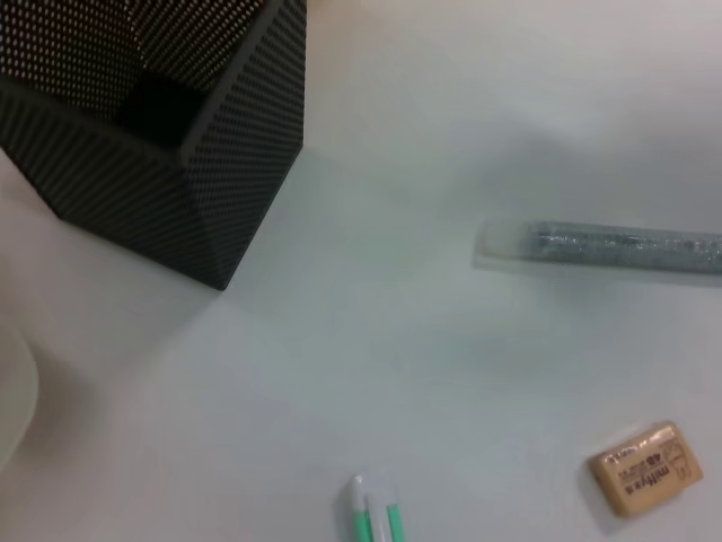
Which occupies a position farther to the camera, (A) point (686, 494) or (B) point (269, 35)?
(A) point (686, 494)

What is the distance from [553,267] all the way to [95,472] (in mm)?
183

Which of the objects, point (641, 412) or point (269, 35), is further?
point (641, 412)

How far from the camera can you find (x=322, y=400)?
24.7cm

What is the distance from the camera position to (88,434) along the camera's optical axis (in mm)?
238

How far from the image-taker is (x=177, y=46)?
255 mm

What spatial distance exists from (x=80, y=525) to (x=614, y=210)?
22.9 centimetres

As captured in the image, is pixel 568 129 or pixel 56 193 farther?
pixel 568 129

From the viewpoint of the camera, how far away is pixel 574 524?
240 mm

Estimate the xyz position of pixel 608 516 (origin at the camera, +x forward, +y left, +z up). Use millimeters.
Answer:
(241, -89, -84)

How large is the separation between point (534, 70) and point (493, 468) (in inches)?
6.63

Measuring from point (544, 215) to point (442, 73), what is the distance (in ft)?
0.25

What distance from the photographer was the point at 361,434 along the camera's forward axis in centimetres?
24.4

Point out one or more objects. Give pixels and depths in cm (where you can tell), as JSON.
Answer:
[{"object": "tan eraser", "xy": [646, 469], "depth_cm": 23.8}, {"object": "grey art knife", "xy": [609, 246], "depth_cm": 26.4}, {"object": "black mesh pen holder", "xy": [168, 148]}]

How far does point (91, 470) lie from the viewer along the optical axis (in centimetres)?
23.4

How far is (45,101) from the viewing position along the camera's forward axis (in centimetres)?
16.3

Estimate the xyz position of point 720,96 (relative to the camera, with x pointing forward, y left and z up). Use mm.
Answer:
(302, -159, 77)

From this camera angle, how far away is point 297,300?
25.9 centimetres
